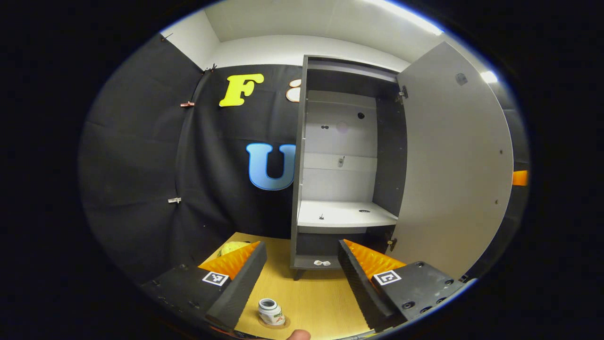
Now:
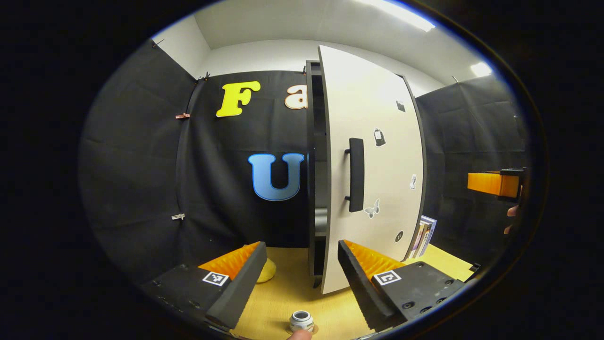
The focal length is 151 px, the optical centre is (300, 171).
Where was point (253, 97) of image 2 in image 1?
[256, 89]
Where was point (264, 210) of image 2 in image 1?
[258, 199]
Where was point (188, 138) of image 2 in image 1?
[191, 126]
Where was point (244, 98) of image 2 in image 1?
[247, 89]
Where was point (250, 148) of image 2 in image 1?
[249, 138]
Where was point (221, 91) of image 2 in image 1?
[225, 82]
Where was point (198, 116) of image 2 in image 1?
[202, 105]
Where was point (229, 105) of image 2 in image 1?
[232, 95]
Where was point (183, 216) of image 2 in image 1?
[179, 200]
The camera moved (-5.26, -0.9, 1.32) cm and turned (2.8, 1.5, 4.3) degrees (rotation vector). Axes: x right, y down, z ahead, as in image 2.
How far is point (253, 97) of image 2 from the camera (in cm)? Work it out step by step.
Same point in image 1: (256, 89)
Lens distortion: too large to triangulate
Depth ≈ 84.6 cm
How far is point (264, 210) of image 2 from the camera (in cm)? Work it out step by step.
Same point in image 1: (258, 199)
Lens distortion: too large to triangulate
Depth ≈ 83.4 cm
